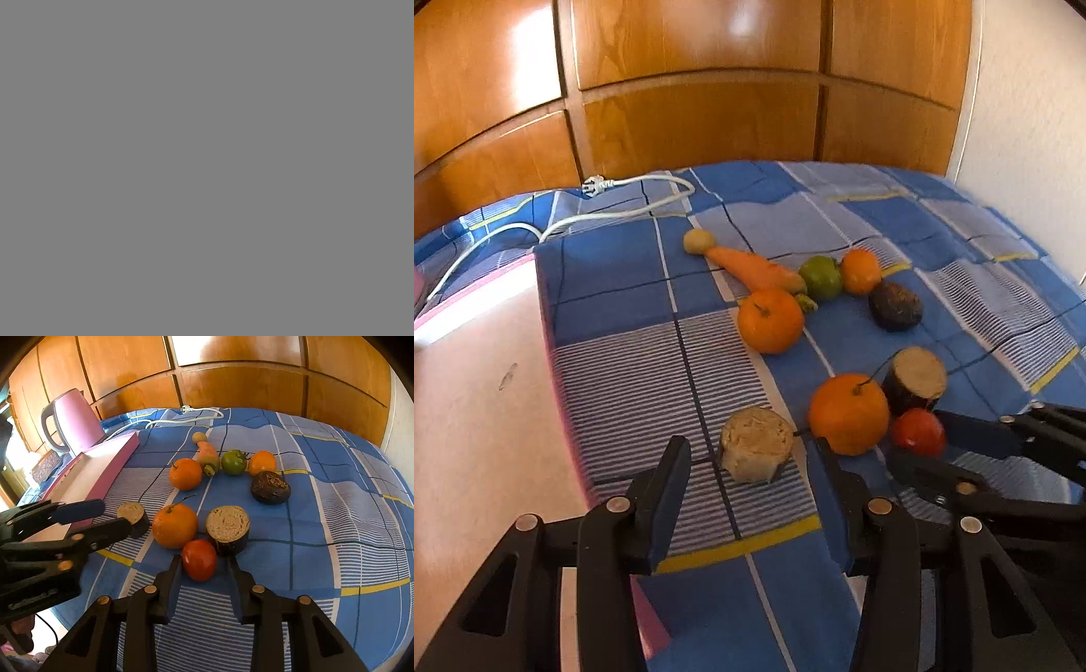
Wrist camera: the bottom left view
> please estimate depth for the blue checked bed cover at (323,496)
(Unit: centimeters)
That's 14.8 centimeters.
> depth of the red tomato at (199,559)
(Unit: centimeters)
Estimated at 10.3 centimeters.
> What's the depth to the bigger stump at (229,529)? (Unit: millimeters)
Roughly 113 millimeters from the viewpoint.
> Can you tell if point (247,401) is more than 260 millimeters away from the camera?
yes
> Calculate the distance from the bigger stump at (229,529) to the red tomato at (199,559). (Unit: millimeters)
Somewhere around 31 millimeters.
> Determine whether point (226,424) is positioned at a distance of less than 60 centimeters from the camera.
yes
